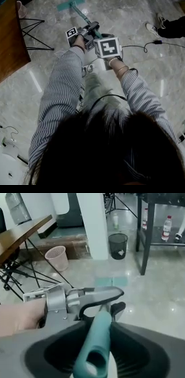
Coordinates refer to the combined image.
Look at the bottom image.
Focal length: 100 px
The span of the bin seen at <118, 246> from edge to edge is 207 millimeters.
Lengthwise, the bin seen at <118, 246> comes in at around 333 millimeters.
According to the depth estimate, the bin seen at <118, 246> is 1133 millimeters from the camera.
